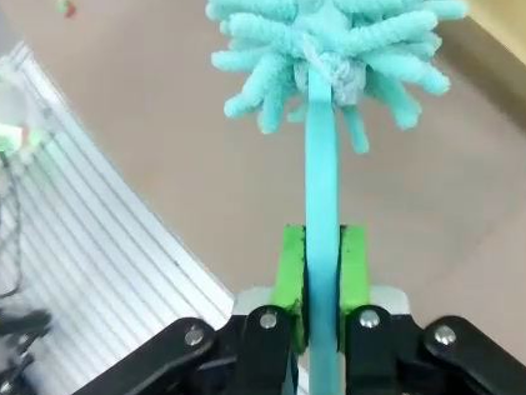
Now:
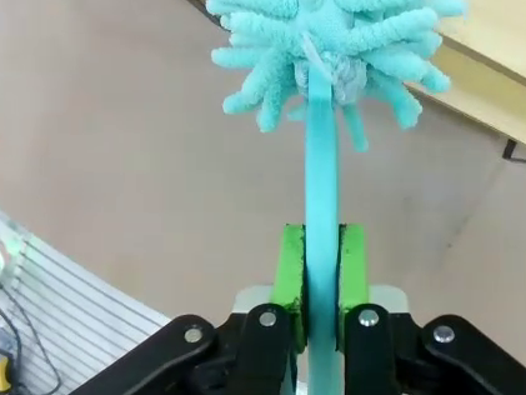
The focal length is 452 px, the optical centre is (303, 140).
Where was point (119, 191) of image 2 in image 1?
[177, 92]
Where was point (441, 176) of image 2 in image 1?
[488, 172]
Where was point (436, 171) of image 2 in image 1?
[485, 166]
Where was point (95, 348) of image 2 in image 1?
[71, 262]
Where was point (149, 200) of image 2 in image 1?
[203, 108]
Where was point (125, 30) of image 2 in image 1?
out of view
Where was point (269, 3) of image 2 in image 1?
moved
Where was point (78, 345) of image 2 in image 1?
[55, 253]
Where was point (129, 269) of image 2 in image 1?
[154, 169]
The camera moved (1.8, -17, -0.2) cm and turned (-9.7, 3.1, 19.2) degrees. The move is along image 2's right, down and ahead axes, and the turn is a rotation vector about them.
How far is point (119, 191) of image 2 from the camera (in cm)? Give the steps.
Match in image 1: (177, 92)
Lens distortion: too large to triangulate
Estimated depth: about 58.7 cm
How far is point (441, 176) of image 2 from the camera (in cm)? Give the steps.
Match in image 1: (488, 172)
Lens distortion: too large to triangulate
Estimated depth: about 54.8 cm
